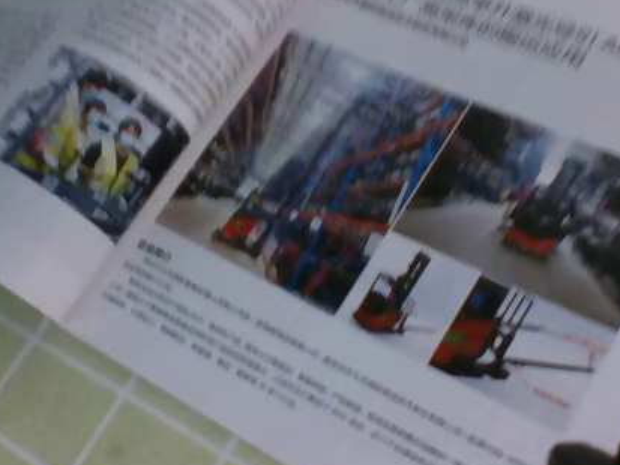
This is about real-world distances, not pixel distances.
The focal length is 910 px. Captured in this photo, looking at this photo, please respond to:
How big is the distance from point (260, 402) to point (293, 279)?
50 mm

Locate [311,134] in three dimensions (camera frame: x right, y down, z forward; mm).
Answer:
(1, -41, 378)

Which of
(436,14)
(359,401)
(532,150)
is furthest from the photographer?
(436,14)

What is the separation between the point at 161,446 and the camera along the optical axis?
12.95 inches

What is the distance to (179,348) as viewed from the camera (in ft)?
1.129

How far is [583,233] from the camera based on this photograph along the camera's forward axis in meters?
0.341

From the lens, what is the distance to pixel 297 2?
1.346 ft

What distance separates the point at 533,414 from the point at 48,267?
0.637 ft

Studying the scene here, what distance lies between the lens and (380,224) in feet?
1.163

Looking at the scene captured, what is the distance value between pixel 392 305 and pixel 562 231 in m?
0.067

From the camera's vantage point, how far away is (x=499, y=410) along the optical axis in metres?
0.316

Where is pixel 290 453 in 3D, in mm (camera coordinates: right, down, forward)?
(-7, 79, 320)

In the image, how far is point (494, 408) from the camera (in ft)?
1.037

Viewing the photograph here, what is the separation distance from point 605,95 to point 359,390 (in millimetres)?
151

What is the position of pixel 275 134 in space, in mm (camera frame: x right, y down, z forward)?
(-14, -41, 380)

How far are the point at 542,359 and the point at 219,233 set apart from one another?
131 millimetres

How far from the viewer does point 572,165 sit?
35.4cm

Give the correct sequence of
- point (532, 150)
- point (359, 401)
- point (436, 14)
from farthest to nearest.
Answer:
point (436, 14) > point (532, 150) > point (359, 401)

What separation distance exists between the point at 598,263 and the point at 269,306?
12.0cm

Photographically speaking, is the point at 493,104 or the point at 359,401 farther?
the point at 493,104

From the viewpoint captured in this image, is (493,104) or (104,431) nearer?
(104,431)

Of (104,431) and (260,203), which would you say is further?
(260,203)

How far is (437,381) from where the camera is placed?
1.060ft
